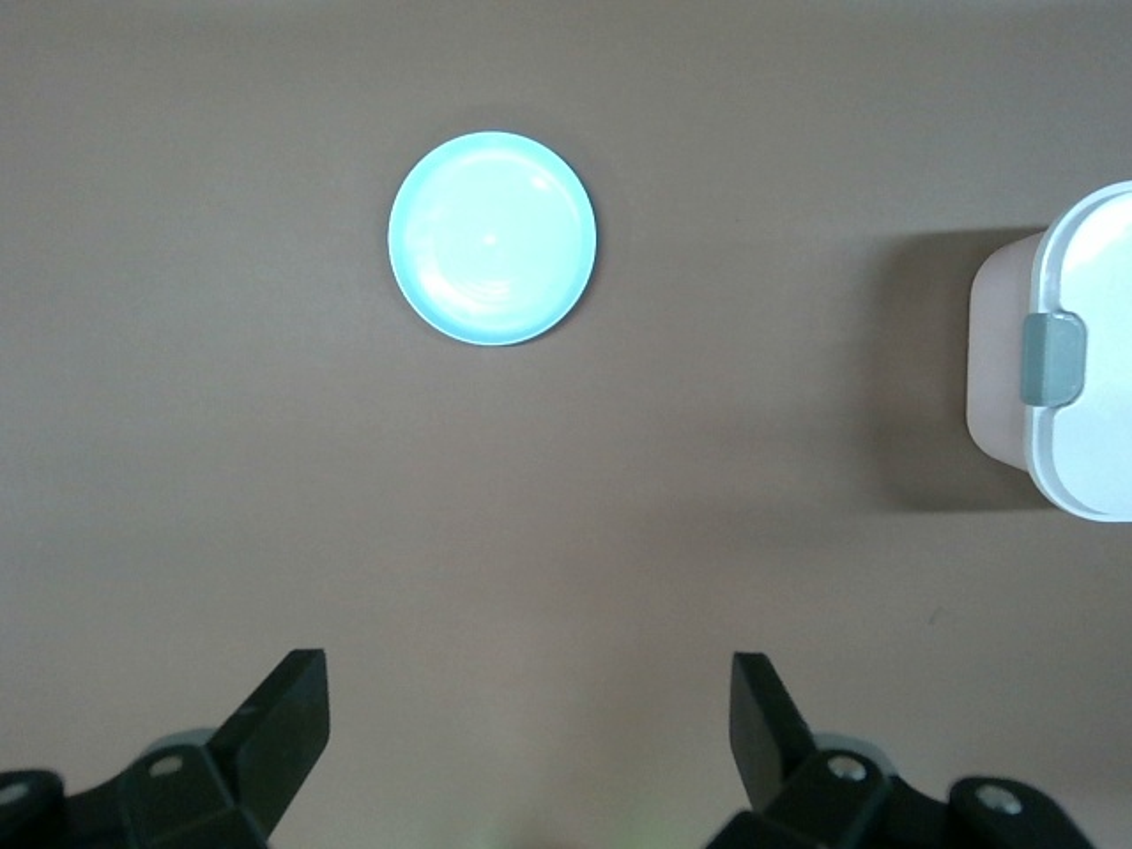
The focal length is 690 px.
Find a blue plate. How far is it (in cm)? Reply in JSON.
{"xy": [492, 229], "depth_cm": 61.9}
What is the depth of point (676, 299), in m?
0.63
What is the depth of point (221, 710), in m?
0.69
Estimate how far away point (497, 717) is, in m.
0.68
